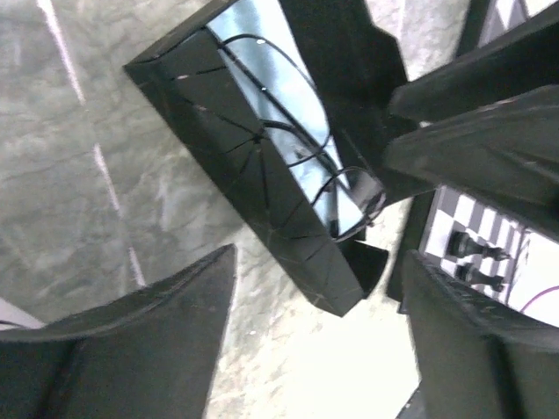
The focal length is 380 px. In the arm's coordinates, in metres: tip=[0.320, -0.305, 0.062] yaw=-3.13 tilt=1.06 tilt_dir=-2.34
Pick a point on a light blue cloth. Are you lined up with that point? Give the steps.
Light blue cloth: pixel (253, 17)
Where the gripper would land if lowered vertically: (239, 232)
Error right in the picture: about -0.003 m
Error up in the picture: about 0.091 m
Picture right, in the arm's axes = (cos(yaw), sin(yaw)) = (cos(-3.13), sin(-3.13)) = (-1.000, -0.012)
Picture up, in the arm's axes = (-sin(yaw), cos(yaw)) = (0.012, -1.000)
Move = error right * picture right + error up * picture up = -0.003 * (-1.000, -0.012) + 0.091 * (0.012, -1.000) = (0.004, -0.091) m
Target = tip + move = (0.320, -0.305) + (0.004, -0.091) = (0.324, -0.396) m
Distance to move = sqrt(0.004^2 + (-0.091)^2) = 0.091 m
Lined up (within 0.02 m)? 0.091 >= 0.02, so no
